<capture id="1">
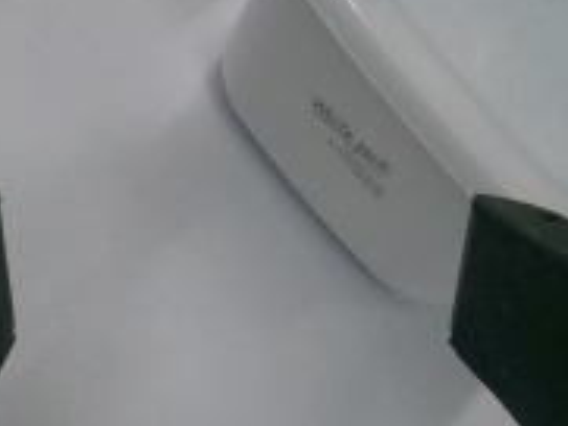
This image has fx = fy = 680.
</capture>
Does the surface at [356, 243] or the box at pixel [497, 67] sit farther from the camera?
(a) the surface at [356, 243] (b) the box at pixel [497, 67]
(a) the surface at [356, 243]

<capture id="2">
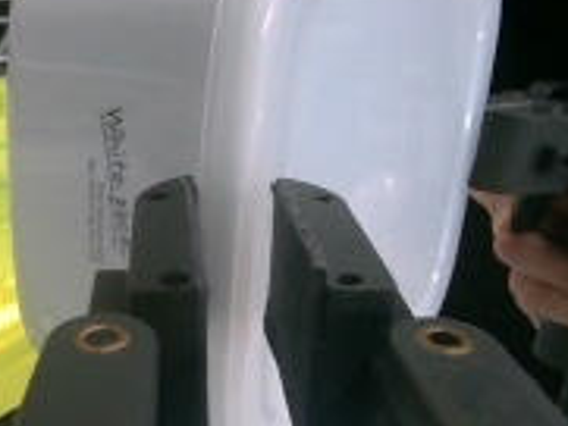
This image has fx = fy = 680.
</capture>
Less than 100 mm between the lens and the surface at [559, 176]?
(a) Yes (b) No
(b) No

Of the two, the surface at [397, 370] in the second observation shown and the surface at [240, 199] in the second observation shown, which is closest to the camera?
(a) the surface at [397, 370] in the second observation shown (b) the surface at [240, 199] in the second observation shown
(a) the surface at [397, 370] in the second observation shown

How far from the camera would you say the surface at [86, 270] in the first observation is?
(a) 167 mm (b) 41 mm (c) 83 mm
(a) 167 mm

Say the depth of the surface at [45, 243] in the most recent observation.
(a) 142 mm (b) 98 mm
(a) 142 mm

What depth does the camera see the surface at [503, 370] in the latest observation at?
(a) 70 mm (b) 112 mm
(a) 70 mm

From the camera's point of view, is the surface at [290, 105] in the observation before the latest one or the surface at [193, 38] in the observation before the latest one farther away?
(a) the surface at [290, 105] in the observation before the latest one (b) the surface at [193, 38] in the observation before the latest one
(b) the surface at [193, 38] in the observation before the latest one

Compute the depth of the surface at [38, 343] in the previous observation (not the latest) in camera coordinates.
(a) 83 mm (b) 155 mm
(b) 155 mm

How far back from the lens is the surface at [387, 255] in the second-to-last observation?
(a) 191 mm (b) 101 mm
(a) 191 mm

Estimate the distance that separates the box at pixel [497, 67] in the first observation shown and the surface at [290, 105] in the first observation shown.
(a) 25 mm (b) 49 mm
(b) 49 mm

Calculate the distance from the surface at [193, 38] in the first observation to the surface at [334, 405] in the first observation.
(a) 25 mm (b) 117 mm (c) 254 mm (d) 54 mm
(b) 117 mm

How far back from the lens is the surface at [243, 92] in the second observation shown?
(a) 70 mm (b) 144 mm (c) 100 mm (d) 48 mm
(c) 100 mm

